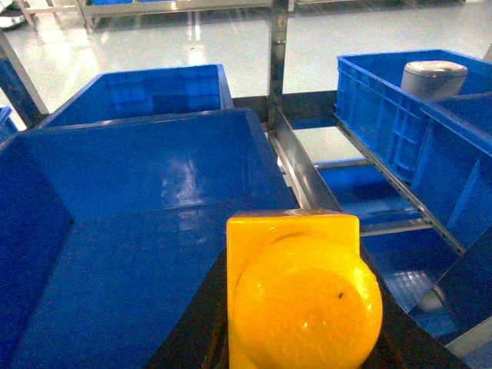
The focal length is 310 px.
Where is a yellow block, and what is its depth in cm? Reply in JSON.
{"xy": [304, 295], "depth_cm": 5.9}
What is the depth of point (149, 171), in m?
0.505
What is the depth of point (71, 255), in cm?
47.5
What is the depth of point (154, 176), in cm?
51.0
